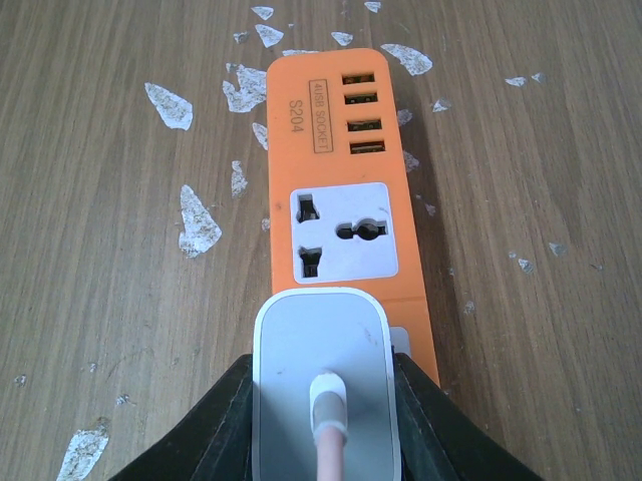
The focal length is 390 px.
Input: Taking 10 centimeters as the threshold, is point x=427, y=115 beyond it from the camera?
Output: Yes
Input: What is the depth value of point x=65, y=349?
Output: 15.2 centimeters
Input: Is point x=542, y=429 set back farther from the camera than point x=528, y=222?
Output: No
Input: depth from camera for point x=570, y=174
Output: 16.7 centimeters
Input: need distance point x=542, y=429 to point x=570, y=174
Output: 10.4 centimeters
